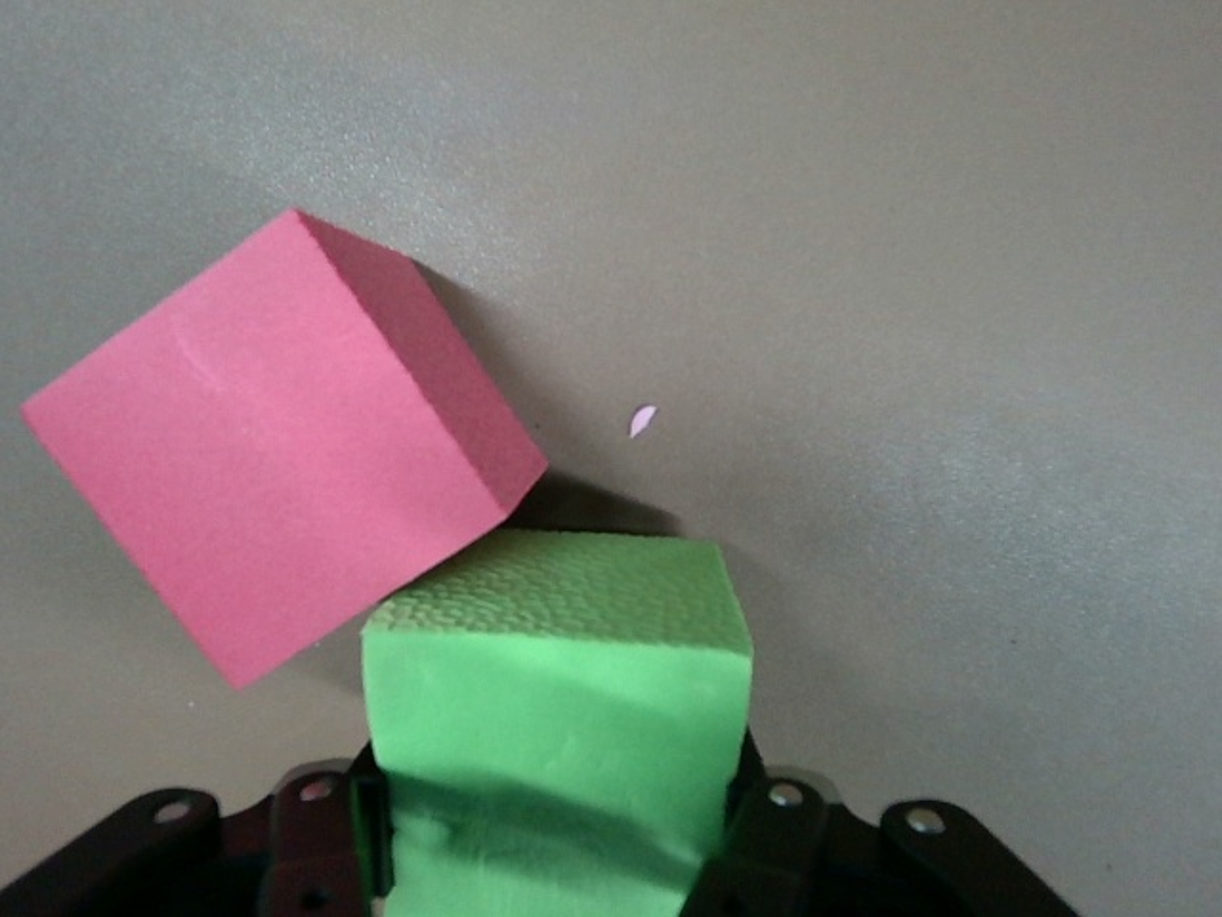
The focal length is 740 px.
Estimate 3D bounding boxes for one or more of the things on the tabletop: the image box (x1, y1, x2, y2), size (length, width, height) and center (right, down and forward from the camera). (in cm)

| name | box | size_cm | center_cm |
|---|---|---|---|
| pink foam cube | [23, 210, 546, 686] | [5.9, 5.9, 6.2] | [-5.5, -0.5, 15.1] |

